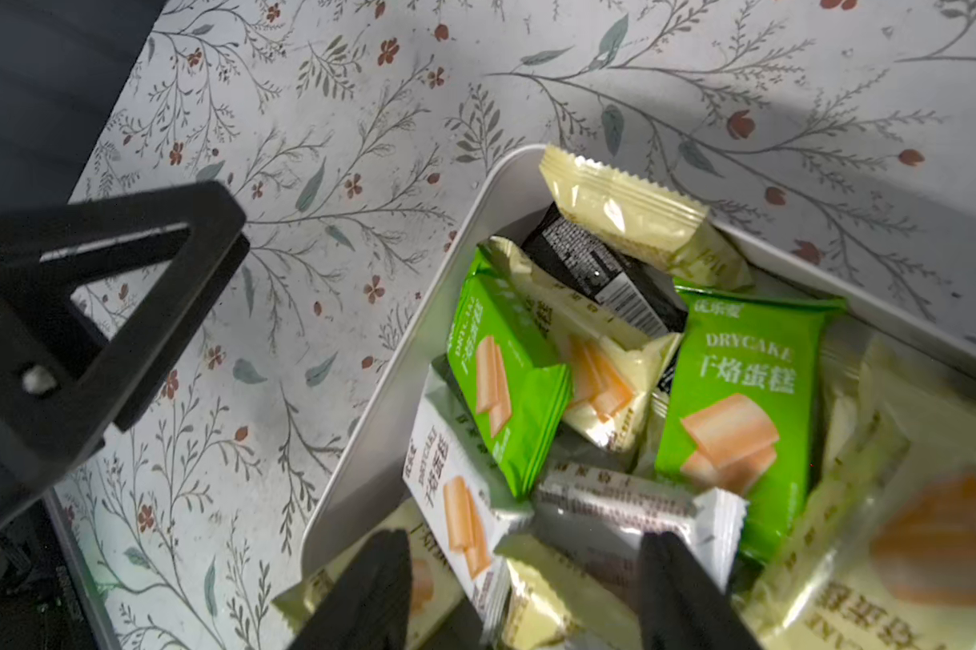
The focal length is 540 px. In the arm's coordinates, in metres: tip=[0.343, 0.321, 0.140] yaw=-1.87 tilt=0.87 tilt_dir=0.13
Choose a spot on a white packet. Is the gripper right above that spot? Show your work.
White packet: pixel (632, 513)
Where the gripper would land: (650, 505)
Offset right in the picture ≈ -0.006 m
Offset up in the picture ≈ -0.002 m
Picture right, in the arm's axes = (cos(yaw), sin(yaw)) = (cos(-1.87), sin(-1.87)) = (-0.295, -0.956)
Picture up, in the arm's axes = (-sin(yaw), cos(yaw)) = (0.956, -0.295)
Move = offset right × picture right + offset up × picture up = -0.006 × (-0.295, -0.956) + (-0.002) × (0.956, -0.295) = (0.000, 0.006) m
Target = tip + move = (0.343, 0.321) + (0.000, 0.006) = (0.343, 0.327) m
Length of the move = √(0.000² + 0.006²) = 0.006 m
Lined up (within 0.02 m)? 0.006 < 0.02, so yes
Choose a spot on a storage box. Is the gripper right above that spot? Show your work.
Storage box: pixel (383, 438)
Where the gripper would land: (650, 505)
Offset right in the picture ≈ -0.110 m
Offset up in the picture ≈ 0.017 m
Picture right, in the arm's axes = (cos(yaw), sin(yaw)) = (cos(-1.87), sin(-1.87)) = (-0.295, -0.956)
Picture up, in the arm's axes = (-sin(yaw), cos(yaw)) = (0.956, -0.295)
Move = offset right × picture right + offset up × picture up = -0.110 × (-0.295, -0.956) + 0.017 × (0.956, -0.295) = (0.049, 0.100) m
Target = tip + move = (0.343, 0.321) + (0.049, 0.100) = (0.392, 0.421) m
Length of the move = √(0.049² + 0.100²) = 0.111 m
Lined up (within 0.02 m)? 0.111 ≥ 0.02, so no
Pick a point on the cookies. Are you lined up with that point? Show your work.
Cookies: pixel (739, 387)
Where the gripper would land: (650, 505)
Offset right in the picture ≈ 0.028 m
Offset up in the picture ≈ 0.034 m
Picture right, in the arm's axes = (cos(yaw), sin(yaw)) = (cos(-1.87), sin(-1.87)) = (-0.295, -0.956)
Picture up, in the arm's axes = (-sin(yaw), cos(yaw)) = (0.956, -0.295)
Move = offset right × picture right + offset up × picture up = 0.028 × (-0.295, -0.956) + 0.034 × (0.956, -0.295) = (0.024, -0.037) m
Target = tip + move = (0.343, 0.321) + (0.024, -0.037) = (0.367, 0.284) m
Length of the move = √(0.024² + (-0.037)²) = 0.044 m
Lined up (within 0.02 m)? 0.044 ≥ 0.02, so no
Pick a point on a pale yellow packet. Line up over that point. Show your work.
Pale yellow packet: pixel (624, 206)
Where the gripper would land: (650, 505)
Offset right in the picture ≈ 0.007 m (measured in the arm's xy plane; from this camera angle, the point appears left of the landing spot)
Offset up in the picture ≈ 0.078 m
Picture right, in the arm's axes = (cos(yaw), sin(yaw)) = (cos(-1.87), sin(-1.87)) = (-0.295, -0.956)
Picture up, in the arm's axes = (-sin(yaw), cos(yaw)) = (0.956, -0.295)
Move = offset right × picture right + offset up × picture up = 0.007 × (-0.295, -0.956) + 0.078 × (0.956, -0.295) = (0.073, -0.030) m
Target = tip + move = (0.343, 0.321) + (0.073, -0.030) = (0.416, 0.291) m
Length of the move = √(0.073² + (-0.030)²) = 0.079 m
Lined up already (within 0.02 m)? 0.079 ≥ 0.02, so no
